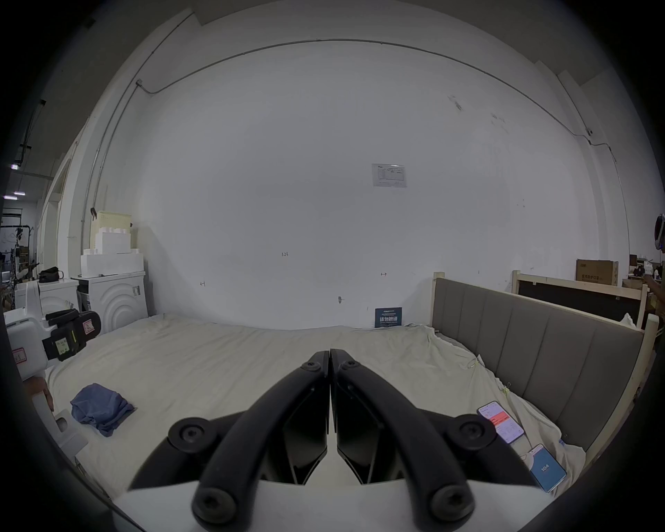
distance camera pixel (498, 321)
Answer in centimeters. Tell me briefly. From where the picture was taken, pixel (498, 321) is about 50.9 centimeters away.
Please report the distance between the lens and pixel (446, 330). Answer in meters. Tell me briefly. In camera coordinates, pixel (446, 330) has a depth of 0.887 meters.
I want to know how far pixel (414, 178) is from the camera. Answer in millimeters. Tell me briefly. The range from the camera to pixel (414, 178) is 1158 millimeters.
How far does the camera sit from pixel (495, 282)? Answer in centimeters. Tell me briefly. Along the camera's viewing axis, pixel (495, 282) is 117.3 centimeters out.
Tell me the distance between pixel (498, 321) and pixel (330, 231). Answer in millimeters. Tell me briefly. In the real scene, pixel (498, 321) and pixel (330, 231) are separated by 990 millimeters, point to point.
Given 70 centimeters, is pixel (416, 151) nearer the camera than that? no
